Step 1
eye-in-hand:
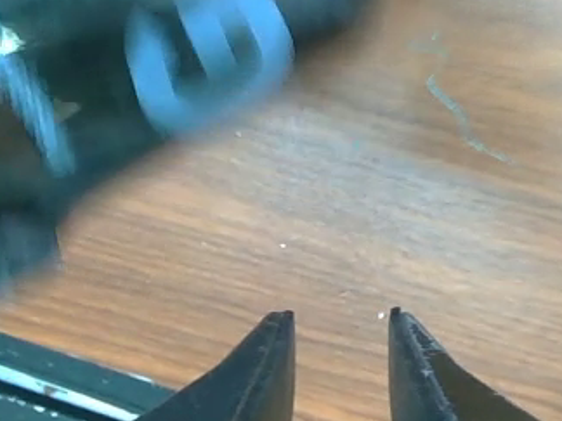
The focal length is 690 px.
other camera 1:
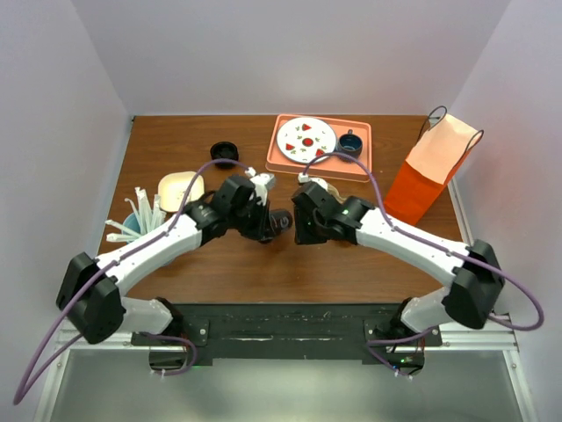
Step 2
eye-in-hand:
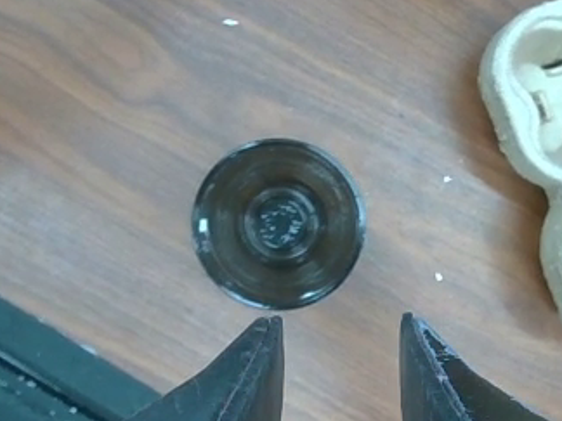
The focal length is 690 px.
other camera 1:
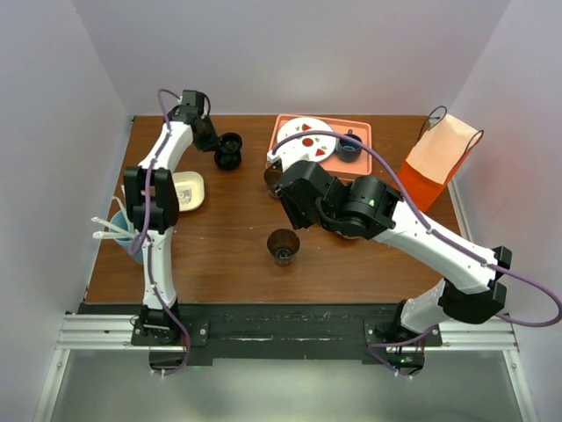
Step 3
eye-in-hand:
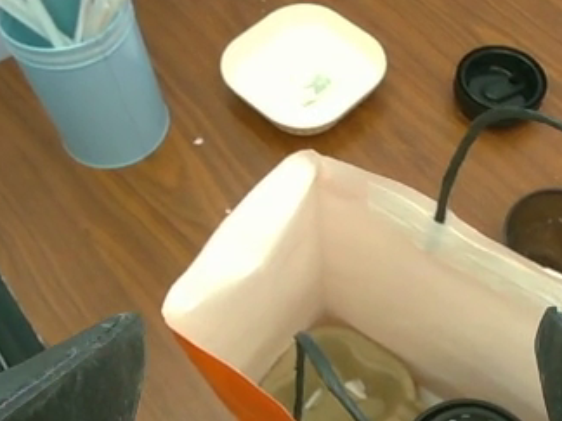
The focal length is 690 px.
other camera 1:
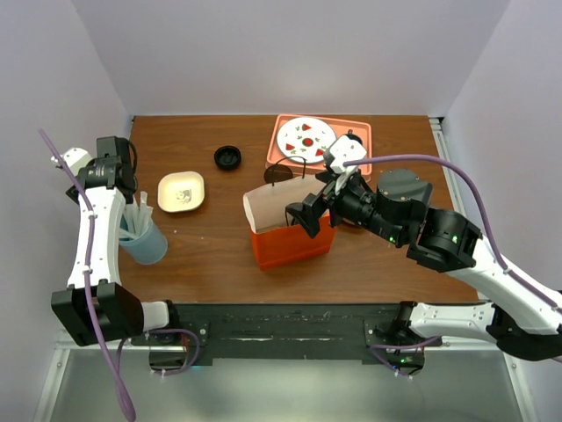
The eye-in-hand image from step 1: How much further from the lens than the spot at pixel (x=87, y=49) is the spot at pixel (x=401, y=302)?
14.3 centimetres

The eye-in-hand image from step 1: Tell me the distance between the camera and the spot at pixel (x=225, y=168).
27.7 centimetres

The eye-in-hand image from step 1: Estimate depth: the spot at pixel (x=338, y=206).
26.6 centimetres

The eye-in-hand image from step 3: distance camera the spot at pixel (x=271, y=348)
47.2 centimetres

